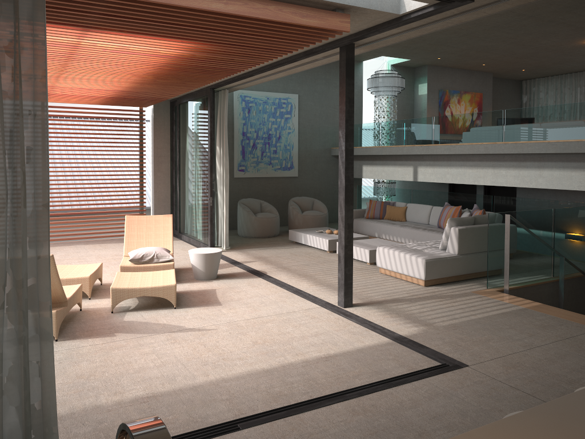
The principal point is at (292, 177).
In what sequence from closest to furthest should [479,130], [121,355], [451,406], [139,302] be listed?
[451,406] < [121,355] < [139,302] < [479,130]

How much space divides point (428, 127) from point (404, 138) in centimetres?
77

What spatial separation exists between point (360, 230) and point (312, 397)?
7135 mm

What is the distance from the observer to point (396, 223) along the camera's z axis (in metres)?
10.0

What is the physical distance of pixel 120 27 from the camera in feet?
14.0

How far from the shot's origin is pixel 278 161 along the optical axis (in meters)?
12.4

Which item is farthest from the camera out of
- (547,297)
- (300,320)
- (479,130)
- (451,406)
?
(479,130)

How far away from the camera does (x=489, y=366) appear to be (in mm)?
4063

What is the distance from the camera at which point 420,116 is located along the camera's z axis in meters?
14.3

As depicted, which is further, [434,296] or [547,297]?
[547,297]

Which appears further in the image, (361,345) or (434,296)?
(434,296)

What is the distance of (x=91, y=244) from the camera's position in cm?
992

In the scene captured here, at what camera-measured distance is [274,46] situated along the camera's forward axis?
192 inches

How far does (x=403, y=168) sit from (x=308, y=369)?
771cm

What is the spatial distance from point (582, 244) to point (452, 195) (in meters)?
3.32

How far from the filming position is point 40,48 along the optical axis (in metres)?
2.35

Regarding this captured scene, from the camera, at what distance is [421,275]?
6.56 meters

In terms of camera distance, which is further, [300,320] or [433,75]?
[433,75]

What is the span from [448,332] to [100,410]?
315 cm

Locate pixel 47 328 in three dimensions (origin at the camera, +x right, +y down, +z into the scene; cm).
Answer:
(-116, 72, 240)

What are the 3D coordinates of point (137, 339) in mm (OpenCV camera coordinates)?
(-1442, 1512, 4710)

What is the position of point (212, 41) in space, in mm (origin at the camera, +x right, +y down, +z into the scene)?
(-761, -1285, 4784)

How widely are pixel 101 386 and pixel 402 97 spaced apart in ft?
39.7
